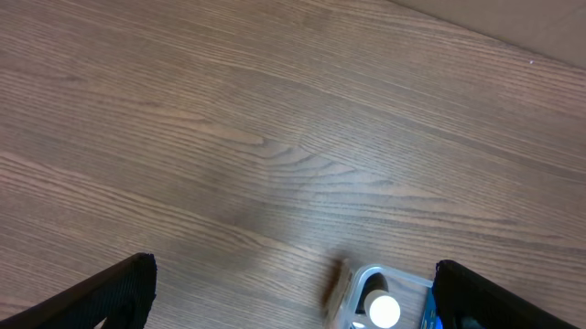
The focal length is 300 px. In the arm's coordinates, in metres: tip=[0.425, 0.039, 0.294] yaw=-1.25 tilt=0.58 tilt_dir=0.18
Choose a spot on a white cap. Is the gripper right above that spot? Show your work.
White cap: pixel (381, 305)
Going straight down, the gripper lands at: (272, 216)
Offset right in the picture: about 0.101 m
Offset up in the picture: about -0.077 m
Picture right, in the arm's axes = (cos(yaw), sin(yaw)) = (cos(-1.25), sin(-1.25)) = (0.315, -0.949)
Picture up, in the arm's axes = (-sin(yaw), cos(yaw)) = (0.949, 0.315)
Move = offset right * picture right + offset up * picture up = 0.101 * (0.315, -0.949) + (-0.077) * (0.949, 0.315) = (-0.041, -0.120) m
Goal = tip + move = (0.425, 0.039) + (-0.041, -0.120) = (0.384, -0.081) m
Length of the move = sqrt((-0.041)^2 + (-0.120)^2) = 0.127 m
Lined up (within 0.02 m)? 0.127 >= 0.02, so no
